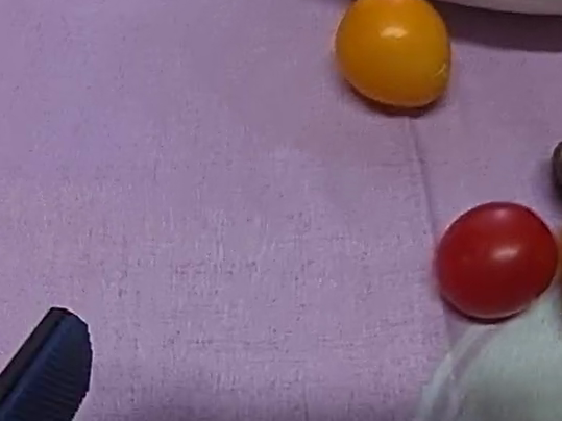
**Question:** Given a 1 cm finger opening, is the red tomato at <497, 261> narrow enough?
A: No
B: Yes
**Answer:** A

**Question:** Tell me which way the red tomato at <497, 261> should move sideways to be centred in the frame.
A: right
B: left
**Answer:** B

